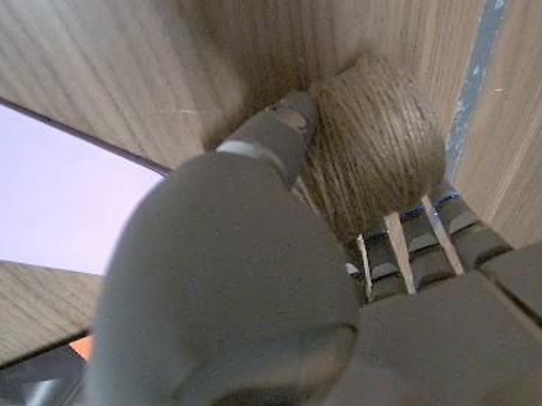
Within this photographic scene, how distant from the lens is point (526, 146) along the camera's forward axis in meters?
0.273

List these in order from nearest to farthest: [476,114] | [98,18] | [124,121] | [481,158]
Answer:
[98,18] → [124,121] → [476,114] → [481,158]

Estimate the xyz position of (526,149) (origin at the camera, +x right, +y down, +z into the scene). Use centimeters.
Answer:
(24.8, -4.9, 27.5)

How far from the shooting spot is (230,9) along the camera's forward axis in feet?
0.486

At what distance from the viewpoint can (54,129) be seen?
0.159 m

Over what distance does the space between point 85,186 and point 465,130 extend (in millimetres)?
251

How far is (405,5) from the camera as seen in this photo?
6.45 inches

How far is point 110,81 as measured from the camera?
15.4cm

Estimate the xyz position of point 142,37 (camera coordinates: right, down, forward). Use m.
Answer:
(-0.049, -0.061, 0.147)

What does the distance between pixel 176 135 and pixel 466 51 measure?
7.08 inches

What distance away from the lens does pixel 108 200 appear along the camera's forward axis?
0.186 m

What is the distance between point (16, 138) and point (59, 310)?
111mm

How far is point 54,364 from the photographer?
0.800 feet

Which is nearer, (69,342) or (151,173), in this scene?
(151,173)

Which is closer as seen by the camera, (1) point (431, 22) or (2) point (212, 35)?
(2) point (212, 35)

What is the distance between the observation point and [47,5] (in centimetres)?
13.5

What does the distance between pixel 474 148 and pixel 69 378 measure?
1.134 feet

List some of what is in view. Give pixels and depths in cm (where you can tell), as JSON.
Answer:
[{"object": "sticky note", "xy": [32, 190], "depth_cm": 17.4}, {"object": "twine", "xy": [376, 129]}]
